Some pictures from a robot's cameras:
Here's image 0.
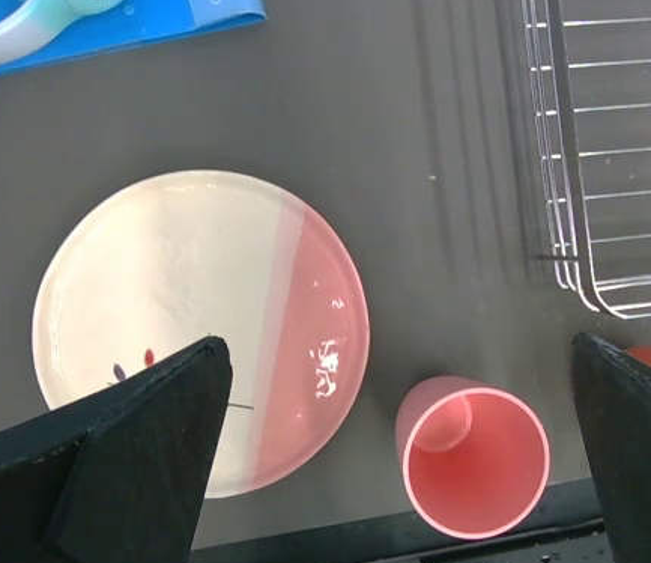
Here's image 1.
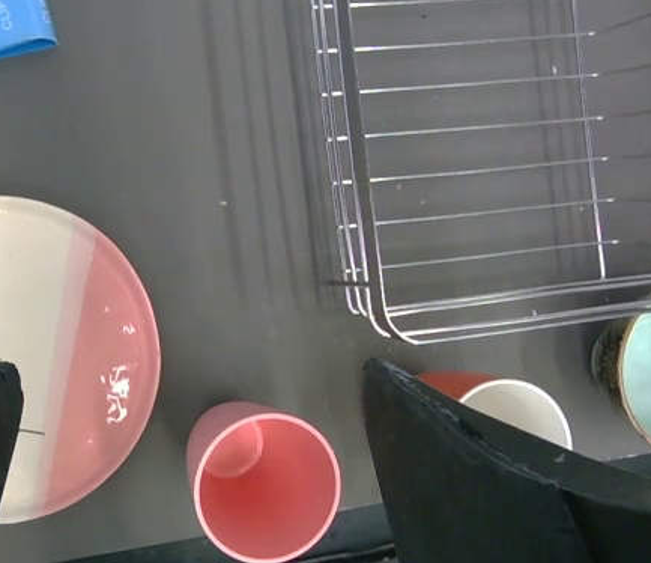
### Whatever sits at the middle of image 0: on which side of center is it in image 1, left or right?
Left

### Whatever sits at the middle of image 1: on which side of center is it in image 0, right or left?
Right

